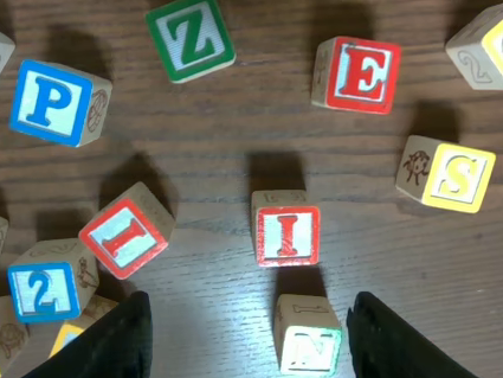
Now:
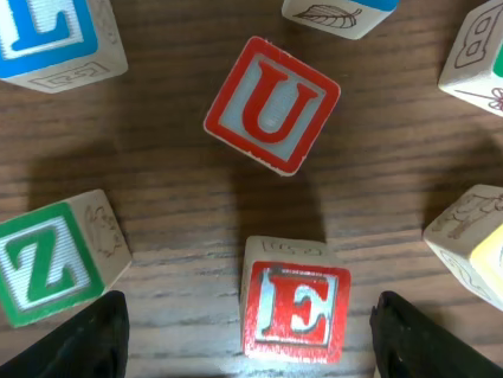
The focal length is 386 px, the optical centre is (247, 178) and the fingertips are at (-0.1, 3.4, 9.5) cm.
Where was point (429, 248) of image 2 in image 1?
[448, 57]
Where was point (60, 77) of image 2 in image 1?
out of view
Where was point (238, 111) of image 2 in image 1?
out of view
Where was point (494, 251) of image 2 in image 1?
[498, 37]
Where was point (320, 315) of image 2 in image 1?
[378, 80]
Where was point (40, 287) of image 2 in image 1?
[191, 53]
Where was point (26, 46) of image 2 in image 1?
out of view
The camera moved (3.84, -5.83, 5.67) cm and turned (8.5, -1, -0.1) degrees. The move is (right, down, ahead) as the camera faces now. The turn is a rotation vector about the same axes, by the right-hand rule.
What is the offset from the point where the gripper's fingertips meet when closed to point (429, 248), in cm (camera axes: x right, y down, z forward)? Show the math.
Same point in image 1: (448, 57)
Lens distortion: small
With the camera's turn undone = (448, 57) rotated by (-8.5, 1, 0.1) degrees = (450, 117)
Disparity in y = 117 − 248 = -131 px
Pixels from centre = 117 − 178 = -61 px
Depth = (focal length × move down − pixels from centre × move ahead) / disparity = (386 × (-5.83) − (-61) × 5.67) / (-131) = (-2250.38 − (-345.87)) / (-131) = -1904.51 / (-131) = 14.5 cm
Right of the camera = (x − centre x) × depth / focal length = (429 − 247) × 14.5 / 386 = 6.8 cm
Down from the camera = (y − centre y) × depth / focal length = (248 − 178) × 14.5 / 386 = 2.6 cm
From the fingertips = (right, down, depth) − fingertips = (6.8, 2.6, 14.5) − (-0.1, 3.4, 9.5) = (6.9, -0.8, 5.0) cm
Would closing now pinch that exact spot? no
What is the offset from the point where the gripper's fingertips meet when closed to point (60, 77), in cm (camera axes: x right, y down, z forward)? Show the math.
Same point in image 1: out of view, so can't triangulate
Depth by eye ≈ 11.7 cm
Right of the camera = (x − centre x) × depth / focal length = (60 − 247) × 11.7 / 386 = -5.7 cm
Down from the camera = (y − centre y) × depth / focal length = (77 − 178) × 11.7 / 386 = -3.1 cm
From the fingertips = (right, down, depth) − fingertips = (-5.7, -3.1, 11.7) − (-0.1, 3.4, 9.5) = (-5.6, -6.5, 2.2) cm
Would closing now pinch that exact spot? no
